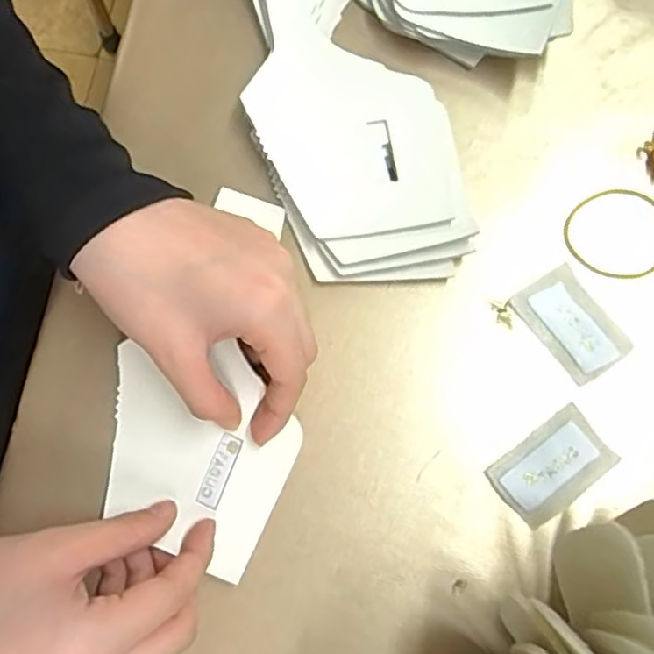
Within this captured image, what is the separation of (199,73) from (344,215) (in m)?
0.123

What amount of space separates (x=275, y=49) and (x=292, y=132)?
4.9 cm

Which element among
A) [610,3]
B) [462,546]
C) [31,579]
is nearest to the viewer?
[31,579]

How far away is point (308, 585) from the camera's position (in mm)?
303

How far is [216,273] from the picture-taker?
0.856ft

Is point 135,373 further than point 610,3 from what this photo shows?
No

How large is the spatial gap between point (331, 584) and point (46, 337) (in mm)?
183

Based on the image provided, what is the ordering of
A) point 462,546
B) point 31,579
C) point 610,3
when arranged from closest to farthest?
point 31,579
point 462,546
point 610,3

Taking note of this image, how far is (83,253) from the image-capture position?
0.837 ft

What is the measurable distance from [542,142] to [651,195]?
0.203 feet

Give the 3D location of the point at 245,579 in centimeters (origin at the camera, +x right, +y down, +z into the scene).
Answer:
(-3.8, 11.5, 30.3)

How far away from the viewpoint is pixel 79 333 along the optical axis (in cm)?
32.9

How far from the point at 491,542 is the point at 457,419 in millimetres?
58

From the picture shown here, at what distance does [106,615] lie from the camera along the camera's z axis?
244mm

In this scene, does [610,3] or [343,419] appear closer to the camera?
[343,419]

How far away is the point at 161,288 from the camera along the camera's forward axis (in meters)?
0.260

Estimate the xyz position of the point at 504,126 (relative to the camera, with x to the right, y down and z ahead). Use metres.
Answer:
(0.093, -0.105, 0.346)

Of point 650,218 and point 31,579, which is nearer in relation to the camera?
point 31,579

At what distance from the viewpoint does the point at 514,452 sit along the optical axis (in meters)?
0.313

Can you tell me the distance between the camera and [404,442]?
0.316 meters

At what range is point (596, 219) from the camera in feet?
1.092

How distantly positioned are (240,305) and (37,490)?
0.469ft

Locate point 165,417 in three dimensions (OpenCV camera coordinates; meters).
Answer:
(-0.077, 0.043, 0.317)
